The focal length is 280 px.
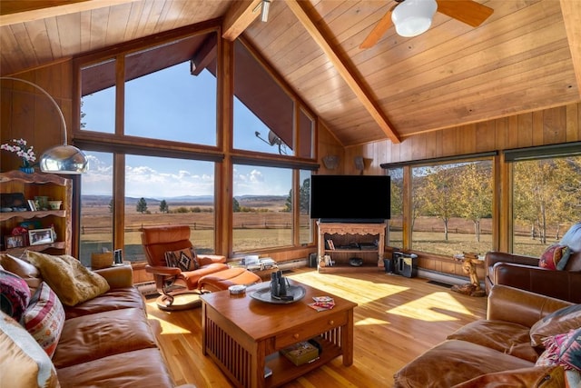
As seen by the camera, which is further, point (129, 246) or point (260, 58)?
point (260, 58)

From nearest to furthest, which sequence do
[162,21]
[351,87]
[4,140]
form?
[4,140] → [162,21] → [351,87]

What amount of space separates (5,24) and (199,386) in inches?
110

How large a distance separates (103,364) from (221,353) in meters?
0.91

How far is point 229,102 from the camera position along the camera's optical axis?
187 inches

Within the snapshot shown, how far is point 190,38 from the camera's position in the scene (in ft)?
14.8

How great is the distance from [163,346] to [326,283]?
259 cm

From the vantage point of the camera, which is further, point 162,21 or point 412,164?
point 412,164

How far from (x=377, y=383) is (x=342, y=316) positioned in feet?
1.62

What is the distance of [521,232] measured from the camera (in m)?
3.92

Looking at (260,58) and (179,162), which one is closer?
(179,162)

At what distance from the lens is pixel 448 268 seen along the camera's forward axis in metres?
4.55

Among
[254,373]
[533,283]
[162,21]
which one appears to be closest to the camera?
[254,373]

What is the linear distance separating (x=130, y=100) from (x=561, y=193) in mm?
5888

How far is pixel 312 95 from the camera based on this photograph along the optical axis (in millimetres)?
5359

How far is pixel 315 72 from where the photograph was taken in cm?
480

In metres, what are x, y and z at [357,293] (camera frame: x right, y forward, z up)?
(0.93, 3.93, -1.39)

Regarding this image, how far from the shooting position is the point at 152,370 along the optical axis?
56.3 inches

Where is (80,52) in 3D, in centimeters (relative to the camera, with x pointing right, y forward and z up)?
(-265, 357, 179)

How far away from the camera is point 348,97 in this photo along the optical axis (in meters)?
4.99

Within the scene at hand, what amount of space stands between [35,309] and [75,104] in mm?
2992

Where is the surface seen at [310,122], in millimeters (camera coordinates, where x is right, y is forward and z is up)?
(406, 5883, 1491)

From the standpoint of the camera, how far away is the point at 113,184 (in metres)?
3.85
